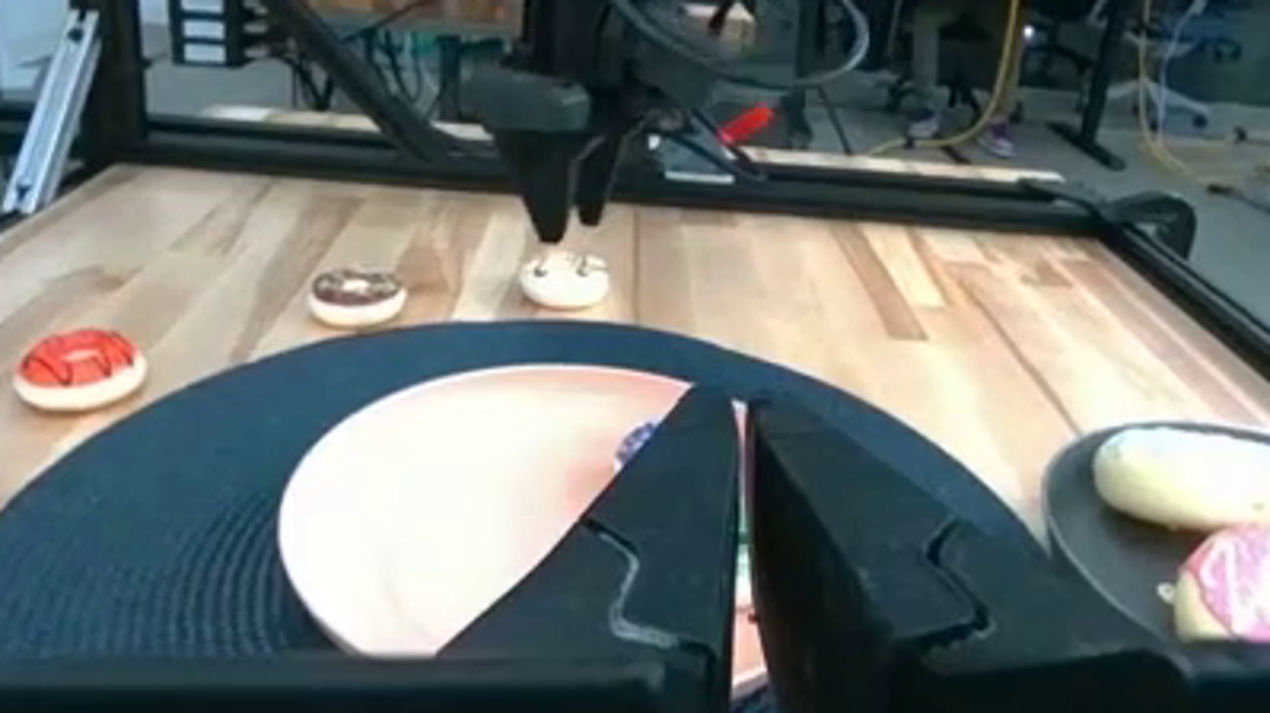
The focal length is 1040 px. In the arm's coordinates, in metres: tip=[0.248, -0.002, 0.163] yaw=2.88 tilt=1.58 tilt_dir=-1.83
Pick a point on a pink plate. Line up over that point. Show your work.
Pink plate: pixel (450, 482)
Going straight down, the gripper lands: below the image
Error right in the image ≈ -0.085 m
Error up in the image ≈ 0.251 m
Image right, in the arm's axes = (cos(yaw), sin(yaw)) = (cos(2.88), sin(2.88)) = (-0.966, 0.259)
Image up, in the arm's axes = (-sin(yaw), cos(yaw)) = (-0.259, -0.966)
Move = error right · image right + error up · image up = -0.085 · (-0.966, 0.259) + 0.251 · (-0.259, -0.966) = (0.017, -0.264) m
New position = tip + move = (0.248, -0.002) + (0.017, -0.264) = (0.265, -0.266) m
Distance to move = √(0.017² + (-0.264)²) = 0.265 m
Lined up already (within 0.02 m)? 0.265 ≥ 0.02, so no
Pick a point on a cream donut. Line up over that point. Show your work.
Cream donut: pixel (1192, 479)
Going straight down, the gripper lands: below the image
Error right in the image ≈ 0.195 m
Error up in the image ≈ 0.243 m
Image right, in the arm's axes = (cos(yaw), sin(yaw)) = (cos(2.88), sin(2.88)) = (-0.966, 0.259)
Image up, in the arm's axes = (-sin(yaw), cos(yaw)) = (-0.259, -0.966)
Move = error right · image right + error up · image up = 0.195 · (-0.966, 0.259) + 0.243 · (-0.259, -0.966) = (-0.251, -0.184) m
New position = tip + move = (0.248, -0.002) + (-0.251, -0.184) = (-0.003, -0.186) m
Distance to move = √((-0.251)² + (-0.184)²) = 0.311 m
Lined up already (within 0.02 m)? 0.311 ≥ 0.02, so no
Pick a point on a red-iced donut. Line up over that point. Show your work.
Red-iced donut: pixel (81, 370)
Going straight down, the gripper lands: below the image
Error right in the image ≈ -0.250 m
Error up in the image ≈ 0.296 m
Image right, in the arm's axes = (cos(yaw), sin(yaw)) = (cos(2.88), sin(2.88)) = (-0.966, 0.259)
Image up, in the arm's axes = (-sin(yaw), cos(yaw)) = (-0.259, -0.966)
Move = error right · image right + error up · image up = -0.250 · (-0.966, 0.259) + 0.296 · (-0.259, -0.966) = (0.165, -0.351) m
New position = tip + move = (0.248, -0.002) + (0.165, -0.351) = (0.413, -0.353) m
Distance to move = √(0.165² + (-0.351)²) = 0.388 m
Lined up already (within 0.02 m)? 0.388 ≥ 0.02, so no
